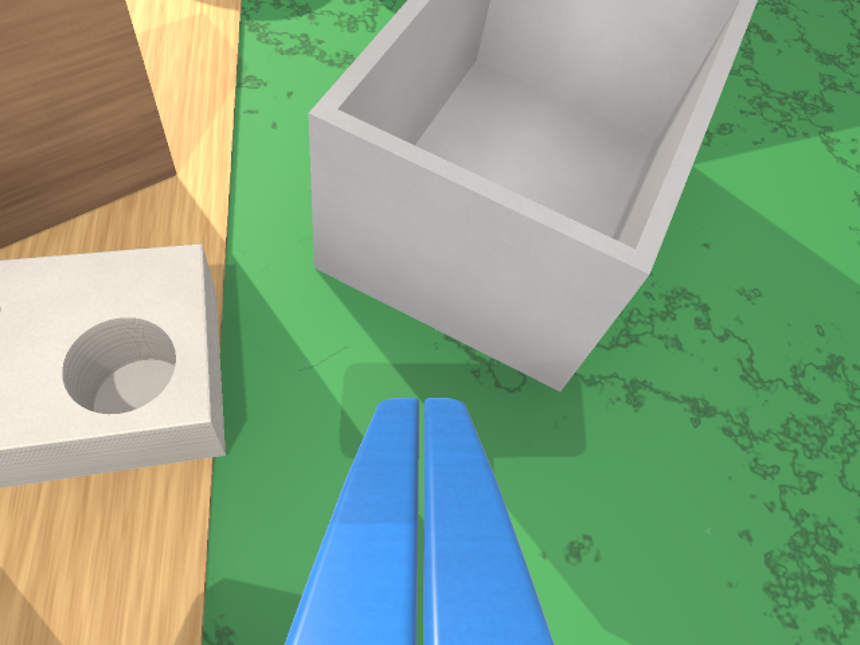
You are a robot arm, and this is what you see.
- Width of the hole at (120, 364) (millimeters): 28
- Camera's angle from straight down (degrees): 30
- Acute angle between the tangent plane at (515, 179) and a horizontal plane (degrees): 0
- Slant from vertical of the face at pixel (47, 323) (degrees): 90
